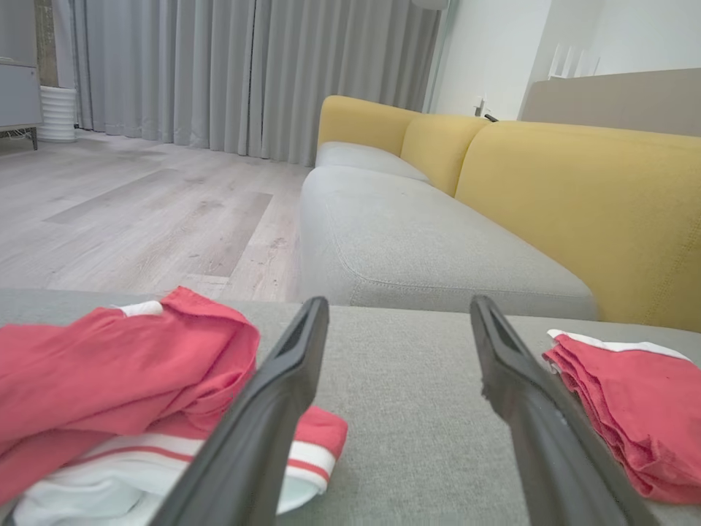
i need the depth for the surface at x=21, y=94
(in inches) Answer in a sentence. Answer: The camera sees the surface at x=21, y=94 at a depth of 85.5 in.
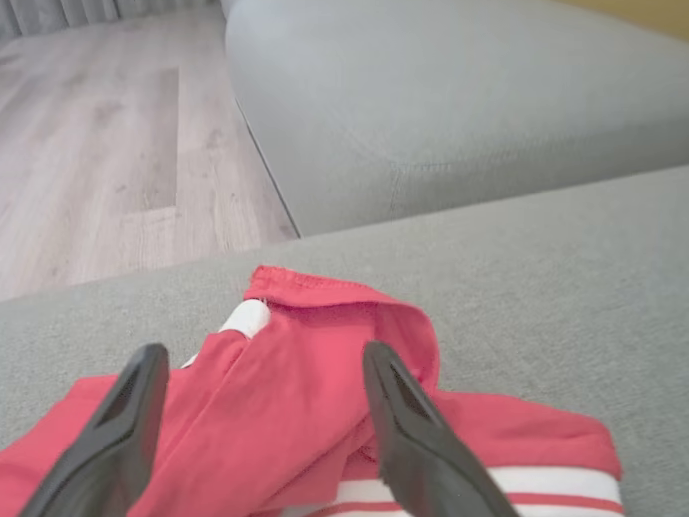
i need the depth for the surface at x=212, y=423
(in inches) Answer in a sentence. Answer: The camera sees the surface at x=212, y=423 at a depth of 5.8 in.
